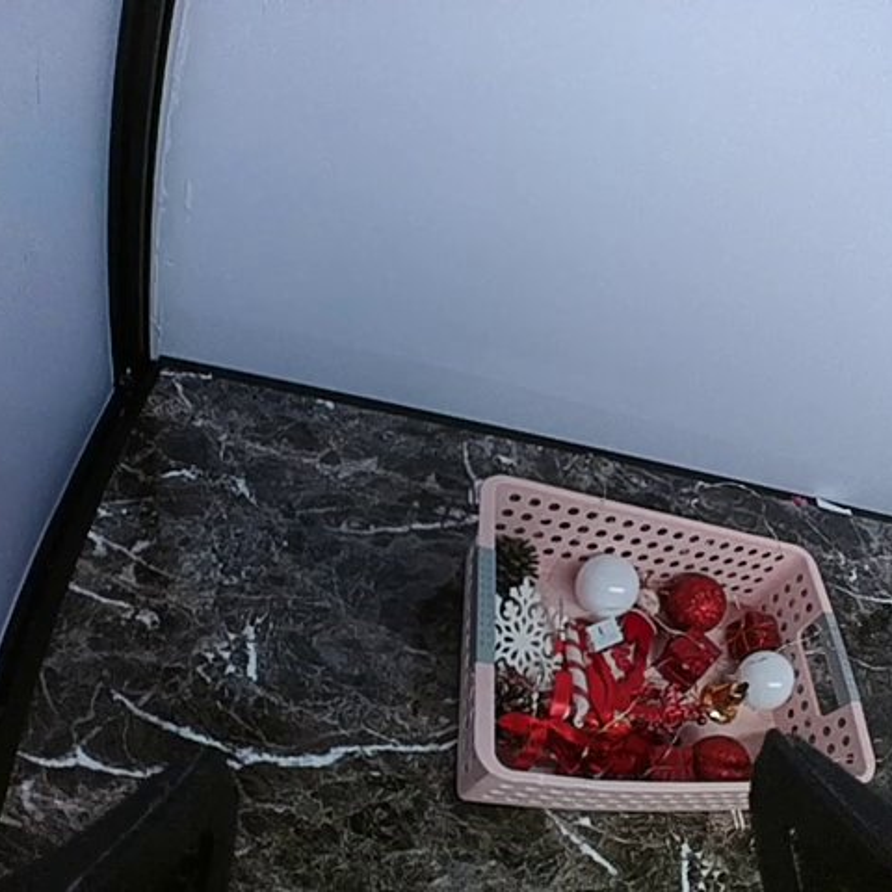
Prompt: To stop the red glitter ball at [695, 601] from being pushed sideways into the white snowflake, which side of the red glitter ball at [695, 601] should a stopper go on, right or left, as the camera sees it?
Response: left

Prompt: Which of the two gets the smaller horizontal pixel coordinate, the red glitter ball at [695, 601] or the pine cone?
Response: the pine cone

